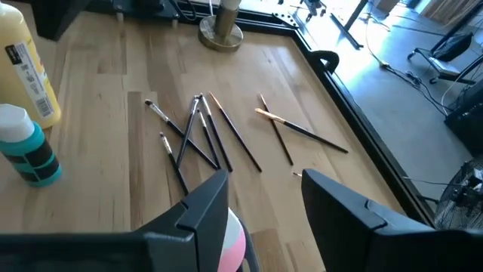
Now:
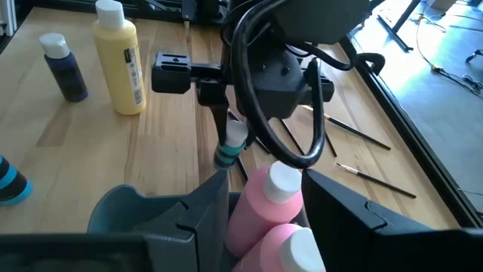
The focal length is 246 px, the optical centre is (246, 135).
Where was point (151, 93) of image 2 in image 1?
[69, 101]
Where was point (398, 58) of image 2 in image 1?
[350, 55]
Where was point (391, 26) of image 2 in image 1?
[343, 24]
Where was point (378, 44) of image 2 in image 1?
[332, 41]
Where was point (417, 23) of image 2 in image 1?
[366, 22]
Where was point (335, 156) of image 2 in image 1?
[291, 165]
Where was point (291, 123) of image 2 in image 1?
[242, 129]
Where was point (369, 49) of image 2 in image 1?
[323, 47]
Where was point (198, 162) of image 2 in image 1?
[129, 185]
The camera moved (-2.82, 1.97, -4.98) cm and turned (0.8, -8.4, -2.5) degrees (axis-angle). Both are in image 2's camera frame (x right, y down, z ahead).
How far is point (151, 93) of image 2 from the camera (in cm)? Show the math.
Match in image 1: (69, 101)
Lens distortion: small
Without the rotation = (69, 101) rotated by (-0.8, 8.4, 2.5) degrees = (120, 101)
Disparity in x = 120 - 151 = -31 px
Pixels from centre = 120 - 246 = -126 px
Depth = (focal length · move right - pixels from centre · move ahead) / disparity = (246 · (-2.82) - (-126) · (-4.98)) / (-31) = (-693.72 - 627.48) / (-31) = -1321.2 / (-31) = 42.6 cm
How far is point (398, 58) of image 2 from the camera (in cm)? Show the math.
Match in image 1: (350, 55)
Lens distortion: small
Without the rotation = (350, 55) rotated by (-0.8, 8.4, 2.5) degrees = (399, 58)
Disparity in x = 399 - 398 = 1 px, too small to triangulate
Estimated depth ≈ 254.1 cm
